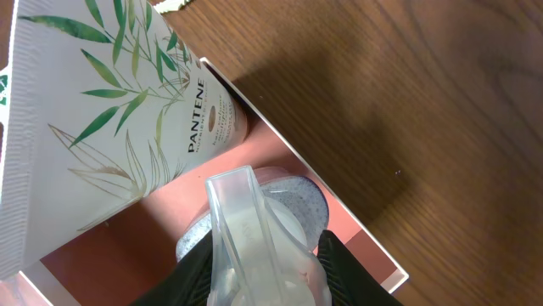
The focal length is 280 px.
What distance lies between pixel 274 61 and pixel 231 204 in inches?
7.68

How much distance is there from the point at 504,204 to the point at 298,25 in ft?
0.844

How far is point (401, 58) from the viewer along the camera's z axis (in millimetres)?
254

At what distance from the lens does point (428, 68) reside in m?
0.254

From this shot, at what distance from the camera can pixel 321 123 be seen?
0.852 feet

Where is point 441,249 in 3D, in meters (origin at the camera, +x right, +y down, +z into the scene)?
(0.167, 0.094, 0.263)

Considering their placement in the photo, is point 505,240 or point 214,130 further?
point 505,240

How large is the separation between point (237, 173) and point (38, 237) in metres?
0.058

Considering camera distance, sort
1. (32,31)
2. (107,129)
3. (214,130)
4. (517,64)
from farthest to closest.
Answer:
(517,64)
(214,130)
(107,129)
(32,31)

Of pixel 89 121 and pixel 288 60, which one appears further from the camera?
pixel 288 60

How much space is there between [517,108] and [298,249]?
11.27 inches

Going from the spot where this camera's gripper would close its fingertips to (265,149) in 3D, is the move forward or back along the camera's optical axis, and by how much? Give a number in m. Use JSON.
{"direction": "forward", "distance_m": 0.169}

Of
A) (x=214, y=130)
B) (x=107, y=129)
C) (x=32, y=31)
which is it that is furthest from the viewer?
(x=214, y=130)

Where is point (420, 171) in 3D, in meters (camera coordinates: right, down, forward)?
(0.143, 0.019, 0.260)

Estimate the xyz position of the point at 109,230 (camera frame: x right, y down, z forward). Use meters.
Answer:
(-0.159, 0.079, 0.272)

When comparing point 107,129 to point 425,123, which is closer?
point 107,129

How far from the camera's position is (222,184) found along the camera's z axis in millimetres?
98

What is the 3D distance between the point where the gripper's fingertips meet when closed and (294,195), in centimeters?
5.7

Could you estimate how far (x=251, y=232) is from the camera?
0.088m

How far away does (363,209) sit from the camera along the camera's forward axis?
263 mm

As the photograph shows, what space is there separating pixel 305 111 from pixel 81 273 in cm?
23.0

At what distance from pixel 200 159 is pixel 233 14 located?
180 millimetres

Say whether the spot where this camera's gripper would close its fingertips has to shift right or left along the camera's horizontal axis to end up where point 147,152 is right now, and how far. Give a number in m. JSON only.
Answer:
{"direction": "left", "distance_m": 0.041}

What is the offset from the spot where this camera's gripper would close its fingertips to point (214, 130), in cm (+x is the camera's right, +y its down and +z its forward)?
(-2.8, -4.6, 4.6)

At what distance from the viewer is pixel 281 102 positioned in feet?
0.853

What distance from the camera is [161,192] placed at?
10.66 inches

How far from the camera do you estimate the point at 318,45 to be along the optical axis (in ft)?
0.840
